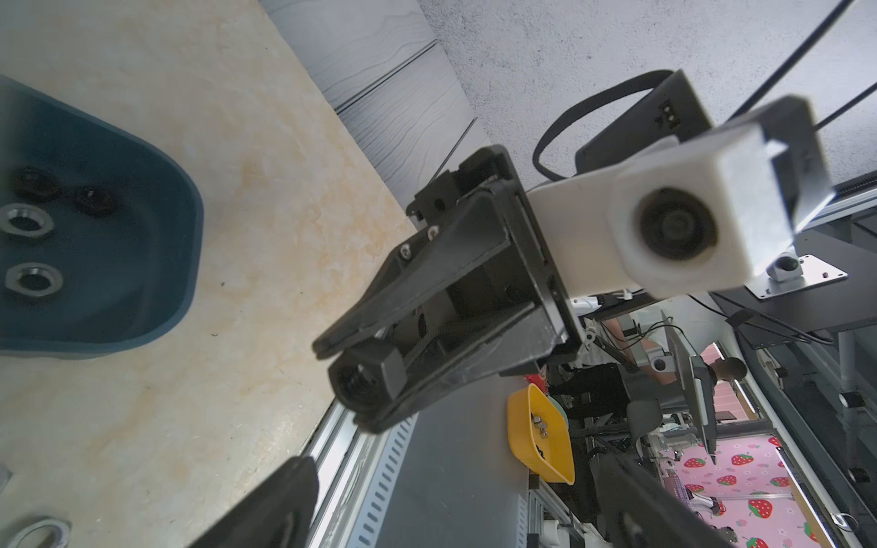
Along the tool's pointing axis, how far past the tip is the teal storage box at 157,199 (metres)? 0.207m.
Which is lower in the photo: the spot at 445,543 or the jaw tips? The spot at 445,543.
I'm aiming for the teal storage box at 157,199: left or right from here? Left.
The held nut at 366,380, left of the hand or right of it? Left.
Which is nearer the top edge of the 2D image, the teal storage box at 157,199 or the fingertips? The teal storage box at 157,199.
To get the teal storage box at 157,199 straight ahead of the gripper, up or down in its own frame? Up.
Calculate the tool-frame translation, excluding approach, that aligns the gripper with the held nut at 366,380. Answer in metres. Left by 0.025m, up by 0.024m.
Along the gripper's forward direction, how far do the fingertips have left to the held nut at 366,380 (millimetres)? 8mm.
